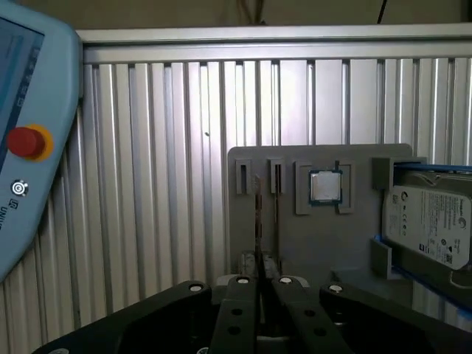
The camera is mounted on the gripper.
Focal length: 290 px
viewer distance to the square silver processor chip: 0.311 meters
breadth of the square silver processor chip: 0.033 meters
